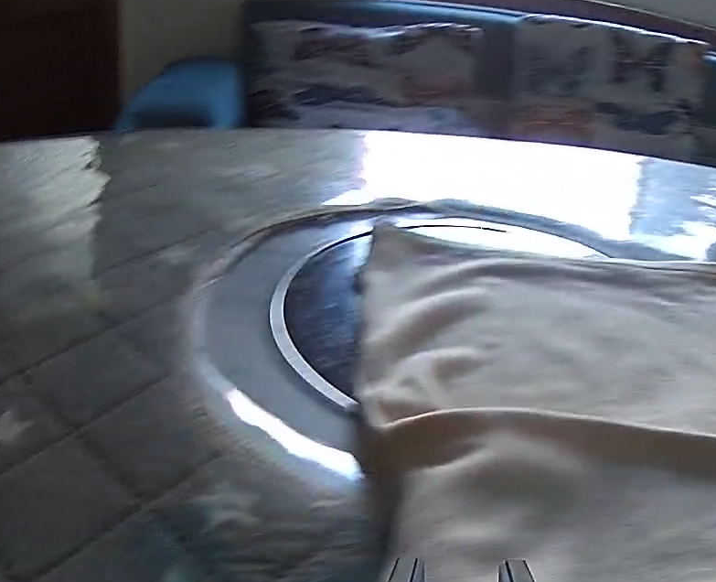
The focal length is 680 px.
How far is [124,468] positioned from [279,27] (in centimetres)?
169.7

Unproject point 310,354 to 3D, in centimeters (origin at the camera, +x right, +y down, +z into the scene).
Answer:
(-2.1, 2.8, 30.2)

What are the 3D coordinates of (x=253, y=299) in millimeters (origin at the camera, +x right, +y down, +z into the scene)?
(-53, 4, 343)

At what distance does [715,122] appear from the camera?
1951mm

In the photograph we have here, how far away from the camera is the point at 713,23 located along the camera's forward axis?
2539 mm

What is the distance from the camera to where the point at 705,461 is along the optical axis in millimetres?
208

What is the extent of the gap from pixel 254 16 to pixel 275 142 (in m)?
1.387

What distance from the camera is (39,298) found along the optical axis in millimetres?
335

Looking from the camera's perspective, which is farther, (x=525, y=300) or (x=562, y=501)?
(x=525, y=300)

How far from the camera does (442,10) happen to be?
183.9 centimetres

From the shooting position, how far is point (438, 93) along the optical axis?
179.2 centimetres

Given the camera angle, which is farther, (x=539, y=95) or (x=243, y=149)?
(x=539, y=95)

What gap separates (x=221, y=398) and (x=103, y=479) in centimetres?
6.2

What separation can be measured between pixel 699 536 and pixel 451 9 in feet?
6.236

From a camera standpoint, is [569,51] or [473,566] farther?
[569,51]

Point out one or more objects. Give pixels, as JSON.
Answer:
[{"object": "round metal ring", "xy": [264, 352]}]

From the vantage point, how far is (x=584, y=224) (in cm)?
46.4

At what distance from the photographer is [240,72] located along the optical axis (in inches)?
68.68
